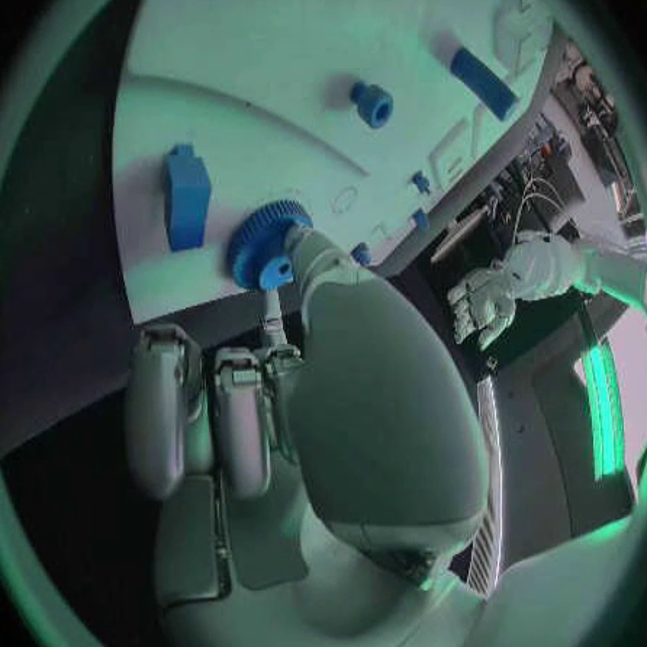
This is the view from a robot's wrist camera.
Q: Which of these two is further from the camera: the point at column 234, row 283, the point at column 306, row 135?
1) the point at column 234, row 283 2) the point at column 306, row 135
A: 1) the point at column 234, row 283
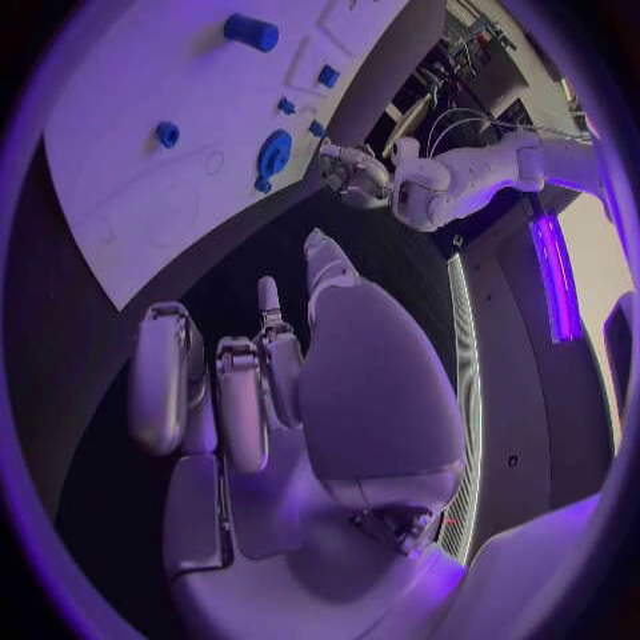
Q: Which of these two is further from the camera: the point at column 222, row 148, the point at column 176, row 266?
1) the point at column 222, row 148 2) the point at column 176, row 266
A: 2) the point at column 176, row 266
